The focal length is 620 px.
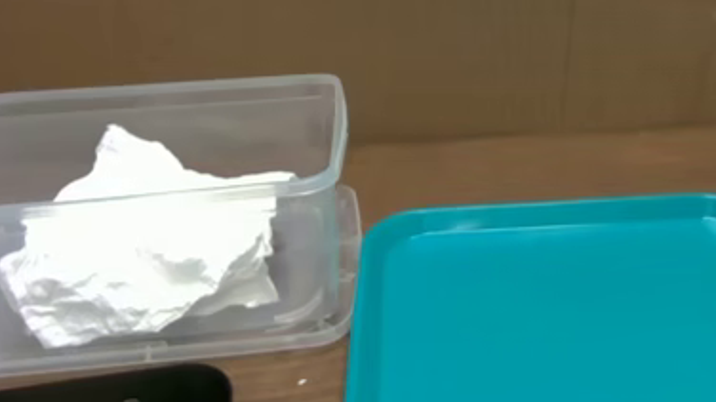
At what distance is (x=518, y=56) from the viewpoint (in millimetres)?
570

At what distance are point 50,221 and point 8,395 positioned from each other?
8.8cm

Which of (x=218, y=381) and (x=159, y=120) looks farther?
(x=159, y=120)

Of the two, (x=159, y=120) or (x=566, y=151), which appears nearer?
(x=159, y=120)

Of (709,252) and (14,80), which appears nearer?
(709,252)

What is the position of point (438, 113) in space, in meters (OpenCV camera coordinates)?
(0.080, -0.085, 0.602)

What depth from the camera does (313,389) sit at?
1.106 feet

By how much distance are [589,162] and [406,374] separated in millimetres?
304

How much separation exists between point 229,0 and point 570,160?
1.087ft

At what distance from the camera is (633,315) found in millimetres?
352

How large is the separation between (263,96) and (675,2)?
1.253 ft

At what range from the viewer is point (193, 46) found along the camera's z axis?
584mm

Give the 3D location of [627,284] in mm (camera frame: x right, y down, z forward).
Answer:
(174, 54, 378)

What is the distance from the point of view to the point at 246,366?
1.178ft

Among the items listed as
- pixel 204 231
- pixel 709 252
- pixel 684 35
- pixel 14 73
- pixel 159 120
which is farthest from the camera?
pixel 14 73

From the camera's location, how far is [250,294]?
1.211 ft

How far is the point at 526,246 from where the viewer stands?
428 millimetres

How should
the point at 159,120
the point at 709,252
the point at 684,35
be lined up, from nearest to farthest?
the point at 709,252, the point at 159,120, the point at 684,35

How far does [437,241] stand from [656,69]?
12.06 inches

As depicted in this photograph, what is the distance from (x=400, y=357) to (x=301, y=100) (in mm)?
216

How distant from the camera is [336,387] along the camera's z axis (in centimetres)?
33.7

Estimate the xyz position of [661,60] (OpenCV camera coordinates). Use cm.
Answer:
(29.4, -13.8, 56.5)

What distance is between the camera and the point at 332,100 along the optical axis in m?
0.463
